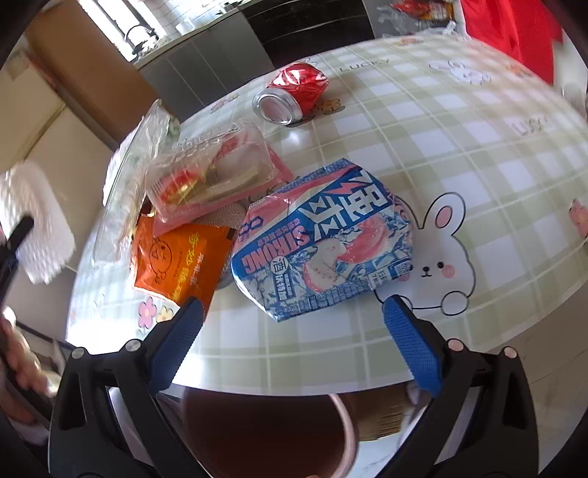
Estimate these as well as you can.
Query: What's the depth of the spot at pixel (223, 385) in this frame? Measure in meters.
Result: Approximately 0.142 m.
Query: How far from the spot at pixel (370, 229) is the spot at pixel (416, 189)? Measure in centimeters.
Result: Approximately 6.6 cm.
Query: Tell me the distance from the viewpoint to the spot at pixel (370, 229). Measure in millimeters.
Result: Approximately 132 mm.
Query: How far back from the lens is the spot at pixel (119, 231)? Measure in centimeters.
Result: Approximately 17.1 cm.
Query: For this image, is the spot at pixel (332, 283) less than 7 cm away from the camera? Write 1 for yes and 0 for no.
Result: 0
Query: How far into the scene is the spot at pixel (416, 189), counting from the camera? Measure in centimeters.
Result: Approximately 15.8 cm.
